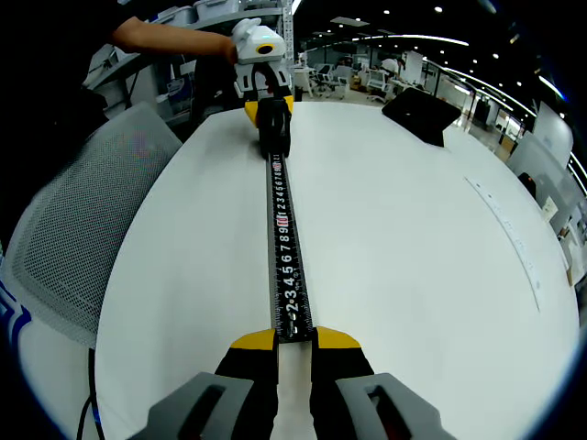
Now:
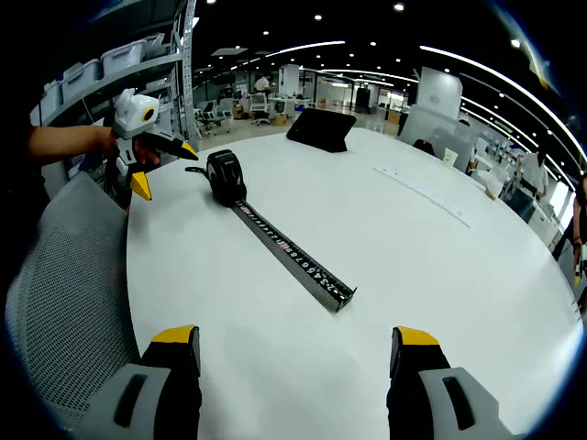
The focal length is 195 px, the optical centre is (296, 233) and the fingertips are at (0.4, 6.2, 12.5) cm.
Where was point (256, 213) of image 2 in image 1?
[285, 173]
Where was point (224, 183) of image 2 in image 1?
[268, 131]
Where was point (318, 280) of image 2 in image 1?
[285, 288]
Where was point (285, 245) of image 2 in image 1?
[285, 222]
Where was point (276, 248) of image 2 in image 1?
[272, 221]
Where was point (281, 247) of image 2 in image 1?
[276, 223]
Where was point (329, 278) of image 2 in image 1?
[300, 293]
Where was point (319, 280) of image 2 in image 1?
[285, 290]
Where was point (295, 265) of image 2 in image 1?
[274, 252]
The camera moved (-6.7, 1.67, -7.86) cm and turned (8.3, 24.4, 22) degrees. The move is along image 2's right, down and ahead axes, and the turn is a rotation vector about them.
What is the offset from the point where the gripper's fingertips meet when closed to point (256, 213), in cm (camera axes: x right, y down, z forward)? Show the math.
Same point in image 1: (285, 173)
Lens distortion: small
With the camera's turn undone = (285, 173) rotated by (-8.3, -24.4, -22) degrees = (178, 223)
Parallax in x = 178 − 256 = -78 px
Pixels from centre = 178 − 296 = -118 px
Depth = (focal length × move right − pixels from centre × move ahead) / parallax = (195 × (-6.7) − (-118) × (-7.86)) / (-78) = (-1306.5 − 927.48) / (-78) = -2233.98 / (-78) = 28.6 cm
Right of the camera = (x − centre x) × depth / focal length = (256 − 296) × 28.6 / 195 = -5.9 cm
Down from the camera = (y − centre y) × depth / focal length = (213 − 233) × 28.6 / 195 = -2.9 cm
Offset = (right, down, depth) − fingertips = (-5.9, -2.9, 28.6) − (0.4, 6.2, 12.5) = (-6.3, -9.1, 16.1) cm
Would closing now pinch that exact spot? no
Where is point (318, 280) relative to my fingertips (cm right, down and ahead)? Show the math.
Same point in image 1: (285, 288)
Lens distortion: small
With the camera's turn undone = (285, 288) rotated by (-8.3, -24.4, -22) degrees = (226, 345)
Parallax in x = 226 − 318 = -92 px
Pixels from centre = 226 − 296 = -70 px
Depth = (focal length × move right − pixels from centre × move ahead) / parallax = (195 × (-6.7) − (-70) × (-7.86)) / (-92) = (-1306.5 − 550.2) / (-92) = -1856.7 / (-92) = 20.2 cm
Right of the camera ≈ 2.4 cm
Down from the camera ≈ 5.0 cm
Offset = (right, down, depth) − fingertips = (2.4, 5.0, 20.2) − (0.4, 6.2, 12.5) = (2.0, -1.2, 7.7) cm
Would closing now pinch that exact spot? no
